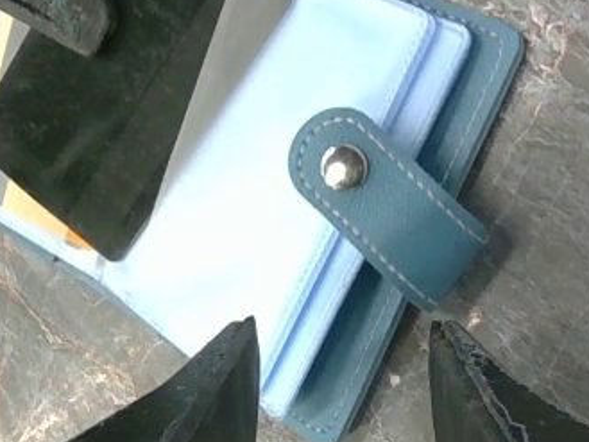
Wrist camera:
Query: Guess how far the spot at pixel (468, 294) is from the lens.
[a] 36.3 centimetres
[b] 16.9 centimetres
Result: [b]
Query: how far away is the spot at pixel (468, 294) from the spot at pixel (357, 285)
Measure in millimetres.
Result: 25 millimetres
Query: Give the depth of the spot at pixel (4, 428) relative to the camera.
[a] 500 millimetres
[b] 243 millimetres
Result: [b]
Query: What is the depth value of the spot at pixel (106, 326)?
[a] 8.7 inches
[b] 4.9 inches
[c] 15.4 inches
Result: [a]
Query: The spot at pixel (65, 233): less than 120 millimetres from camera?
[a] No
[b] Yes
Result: [a]
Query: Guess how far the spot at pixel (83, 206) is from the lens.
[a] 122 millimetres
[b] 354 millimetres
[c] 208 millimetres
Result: [c]
